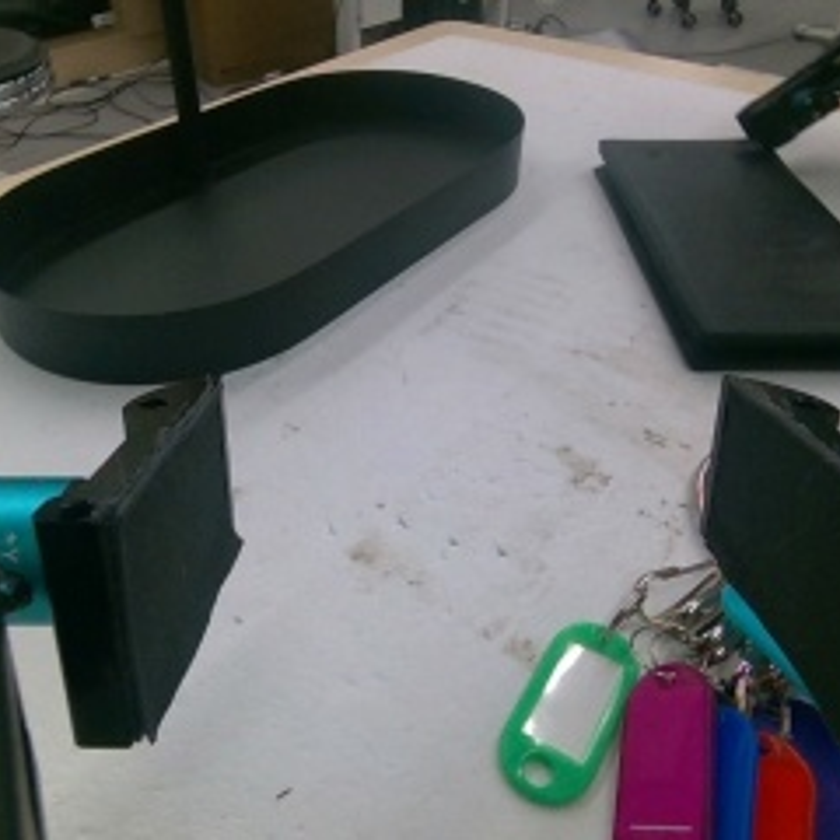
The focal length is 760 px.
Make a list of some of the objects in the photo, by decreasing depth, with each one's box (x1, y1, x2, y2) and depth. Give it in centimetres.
- colorful key tag: [497, 623, 640, 805]; 17.1 cm
- colorful key tag: [612, 662, 718, 840]; 16.4 cm
- colorful key tag: [714, 707, 760, 840]; 15.7 cm

